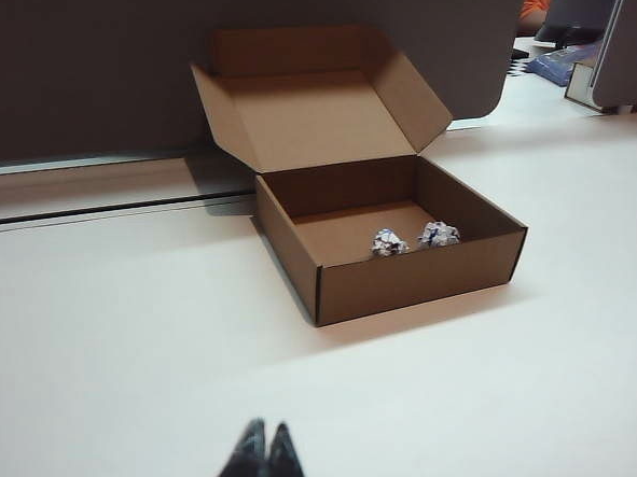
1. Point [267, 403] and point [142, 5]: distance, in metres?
0.486 metres
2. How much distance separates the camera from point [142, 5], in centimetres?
58.0 centimetres
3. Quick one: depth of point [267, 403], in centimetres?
34.4 centimetres
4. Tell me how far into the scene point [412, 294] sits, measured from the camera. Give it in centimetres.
43.2 centimetres
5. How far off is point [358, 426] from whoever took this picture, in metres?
0.330 metres
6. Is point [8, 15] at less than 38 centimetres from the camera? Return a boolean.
false
